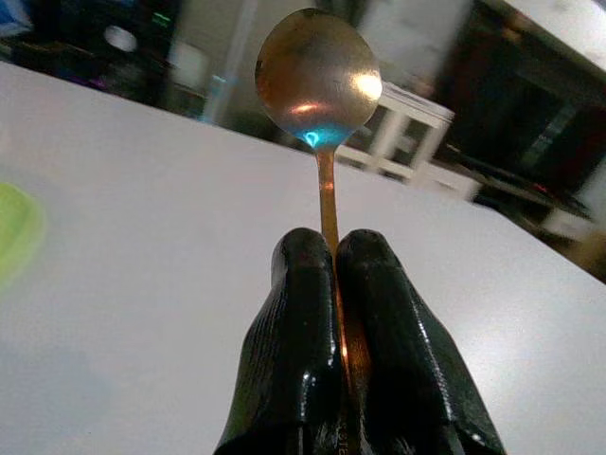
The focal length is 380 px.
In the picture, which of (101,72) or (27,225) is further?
(101,72)

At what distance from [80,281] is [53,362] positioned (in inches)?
2.70

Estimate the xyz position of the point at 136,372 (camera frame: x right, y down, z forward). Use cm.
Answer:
(-9.0, 8.1, 20.9)

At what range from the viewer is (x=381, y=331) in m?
0.064

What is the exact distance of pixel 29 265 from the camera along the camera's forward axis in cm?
25.0

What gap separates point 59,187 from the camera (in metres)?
0.346

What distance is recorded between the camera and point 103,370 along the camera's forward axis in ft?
0.667

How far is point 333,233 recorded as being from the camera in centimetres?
11.0

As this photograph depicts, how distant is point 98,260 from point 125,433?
0.140 metres

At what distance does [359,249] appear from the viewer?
0.285 ft

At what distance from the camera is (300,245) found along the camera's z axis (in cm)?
8.6

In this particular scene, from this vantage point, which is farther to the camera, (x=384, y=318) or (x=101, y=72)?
(x=101, y=72)

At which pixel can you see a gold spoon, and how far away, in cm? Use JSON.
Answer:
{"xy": [319, 74], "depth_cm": 12.6}

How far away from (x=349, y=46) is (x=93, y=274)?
0.230 meters

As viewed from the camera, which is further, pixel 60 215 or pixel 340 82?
pixel 60 215

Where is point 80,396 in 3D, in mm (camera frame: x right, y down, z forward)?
(-108, 85, 187)

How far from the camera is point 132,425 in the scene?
183mm
